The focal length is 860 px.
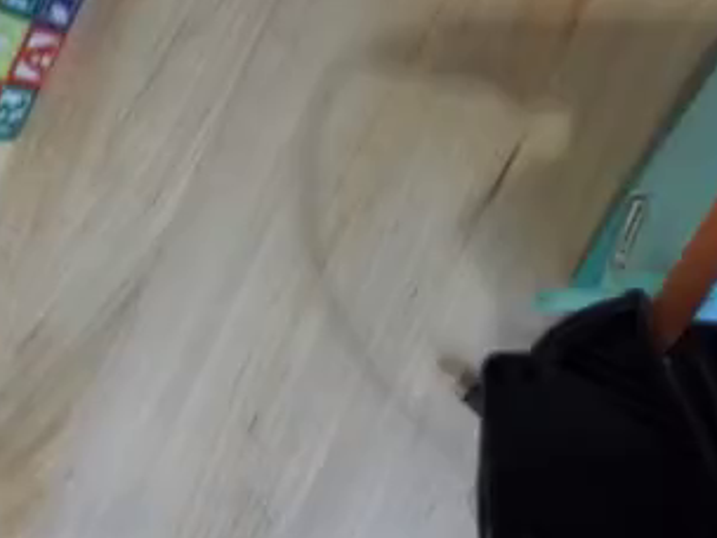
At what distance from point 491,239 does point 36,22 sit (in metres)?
0.238

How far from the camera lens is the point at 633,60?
0.388m

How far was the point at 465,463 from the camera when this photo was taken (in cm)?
42.3

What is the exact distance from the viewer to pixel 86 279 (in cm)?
46.0

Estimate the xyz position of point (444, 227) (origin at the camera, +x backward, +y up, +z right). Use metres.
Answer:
(-0.415, 0.020, 0.042)

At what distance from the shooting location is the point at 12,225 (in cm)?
46.7

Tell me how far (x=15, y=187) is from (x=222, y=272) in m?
0.117

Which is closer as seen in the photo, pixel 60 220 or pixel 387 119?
pixel 387 119

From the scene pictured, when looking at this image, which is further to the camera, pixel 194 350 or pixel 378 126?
pixel 194 350

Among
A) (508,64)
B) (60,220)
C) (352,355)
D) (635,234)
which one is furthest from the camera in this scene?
(60,220)

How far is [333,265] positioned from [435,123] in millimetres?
86

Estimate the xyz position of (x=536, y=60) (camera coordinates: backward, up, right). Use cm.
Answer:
(-39.8, 9.9, 8.4)

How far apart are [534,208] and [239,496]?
0.688ft

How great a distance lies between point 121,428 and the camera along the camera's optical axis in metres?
0.463

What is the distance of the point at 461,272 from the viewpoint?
41.5 cm

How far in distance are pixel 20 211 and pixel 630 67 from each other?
1.034 feet

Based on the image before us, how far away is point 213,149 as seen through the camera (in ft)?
1.438

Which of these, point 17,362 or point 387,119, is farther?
point 17,362

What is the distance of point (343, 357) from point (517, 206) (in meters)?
0.115

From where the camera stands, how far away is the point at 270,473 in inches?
17.58

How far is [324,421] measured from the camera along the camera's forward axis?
1.435ft

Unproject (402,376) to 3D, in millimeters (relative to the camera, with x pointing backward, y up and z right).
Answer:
(-426, -53, 22)

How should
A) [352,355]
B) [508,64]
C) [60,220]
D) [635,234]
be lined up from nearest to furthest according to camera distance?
[635,234], [508,64], [352,355], [60,220]
